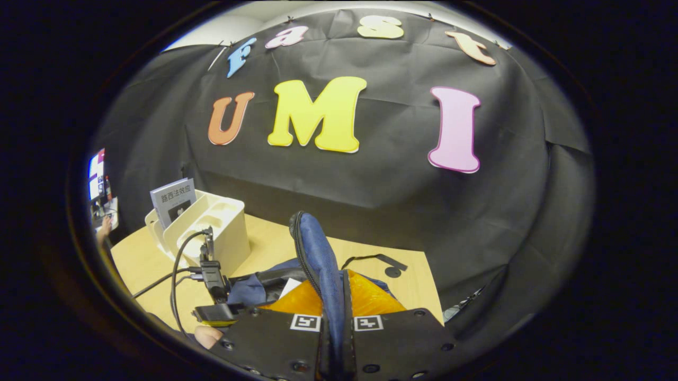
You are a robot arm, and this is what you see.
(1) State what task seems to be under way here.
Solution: The gripper seems to be handling a navy-blue fabric bag on the table.
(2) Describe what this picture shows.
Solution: A fisheye view shows a gripper over a wooden table with a navy-blue fabric item with an orange inside and a cream container, in front of a black cloth with colourful letters.
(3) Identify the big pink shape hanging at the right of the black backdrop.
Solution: It is a large decorative letter I.
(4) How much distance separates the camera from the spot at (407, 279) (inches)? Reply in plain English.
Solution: From the look of it, the spot at (407, 279) is 18.0 inches from the camera.
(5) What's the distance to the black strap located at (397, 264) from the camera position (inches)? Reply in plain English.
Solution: The black strap located at (397, 264) lies at roughly 20.6 inches from the camera.
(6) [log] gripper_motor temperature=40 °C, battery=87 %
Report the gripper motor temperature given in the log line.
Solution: 40 °C
